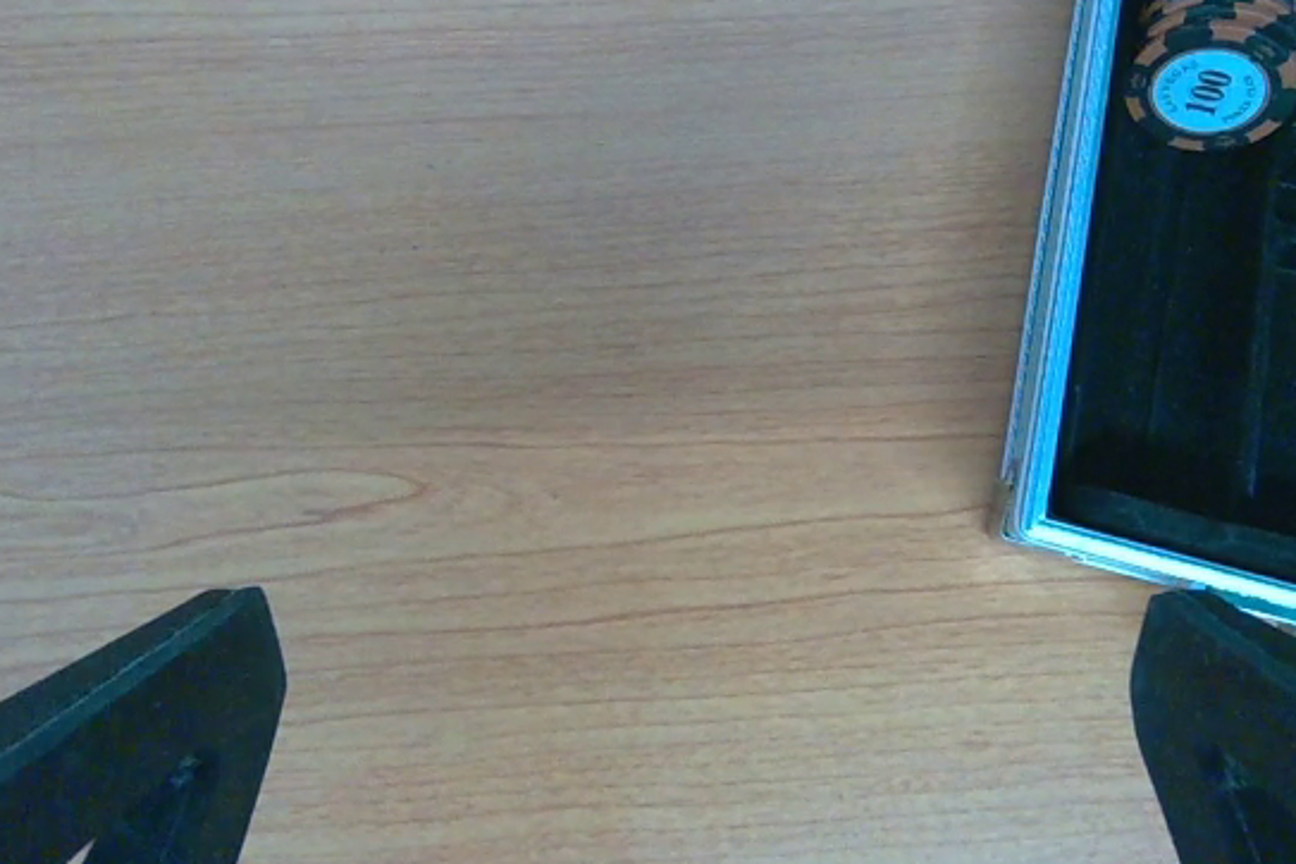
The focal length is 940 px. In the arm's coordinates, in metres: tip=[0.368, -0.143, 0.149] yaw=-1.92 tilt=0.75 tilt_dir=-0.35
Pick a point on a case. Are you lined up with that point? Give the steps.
Case: at (1048, 335)
Where the gripper would land if it went straight down: (709, 632)
Offset right in the picture: about 0.078 m
Offset up in the picture: about 0.066 m
Picture right, in the arm's axes = (cos(yaw), sin(yaw)) = (cos(-1.92), sin(-1.92)) = (-0.342, -0.940)
Picture up, in the arm's axes = (-sin(yaw), cos(yaw)) = (0.940, -0.342)
Move = offset right * picture right + offset up * picture up = 0.078 * (-0.342, -0.940) + 0.066 * (0.940, -0.342) = (0.035, -0.096) m
New position = tip + move = (0.368, -0.143) + (0.035, -0.096) = (0.403, -0.239) m
Length of the move = sqrt(0.035^2 + (-0.096)^2) = 0.102 m
Lined up (within 0.02 m)? 0.102 >= 0.02, so no
